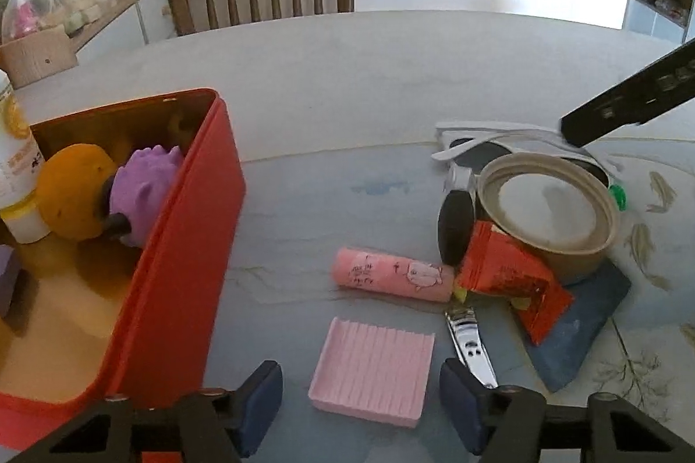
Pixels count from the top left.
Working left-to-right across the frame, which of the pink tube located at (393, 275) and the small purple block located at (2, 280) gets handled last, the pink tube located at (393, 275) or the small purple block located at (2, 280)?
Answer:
The pink tube.
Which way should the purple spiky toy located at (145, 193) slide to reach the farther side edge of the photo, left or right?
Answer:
Right.
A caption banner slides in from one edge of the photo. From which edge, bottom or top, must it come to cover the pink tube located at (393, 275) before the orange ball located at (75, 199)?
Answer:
Bottom.
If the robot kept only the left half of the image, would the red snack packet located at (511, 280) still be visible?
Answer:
No.
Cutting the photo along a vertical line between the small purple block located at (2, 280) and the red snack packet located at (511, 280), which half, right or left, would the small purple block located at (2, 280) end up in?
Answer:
Left.
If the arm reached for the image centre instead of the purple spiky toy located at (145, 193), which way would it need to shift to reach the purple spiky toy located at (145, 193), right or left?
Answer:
Left.
